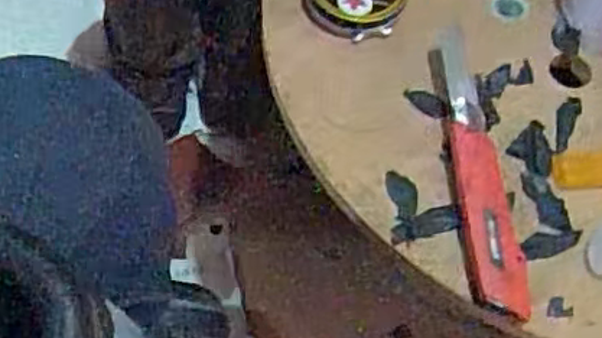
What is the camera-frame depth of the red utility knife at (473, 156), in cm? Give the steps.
Edge pixels: (449, 28), (507, 315)
Actual span parallel to the image plane ~ 19.1 cm
Span in pixels = sqrt((507 - 449)**2 + (315 - 28)**2) = 293 px
Focal length ~ 830 px
Depth = focal length * actual span / span in pixels = 830 * 19.1 / 293 = 54.1 cm
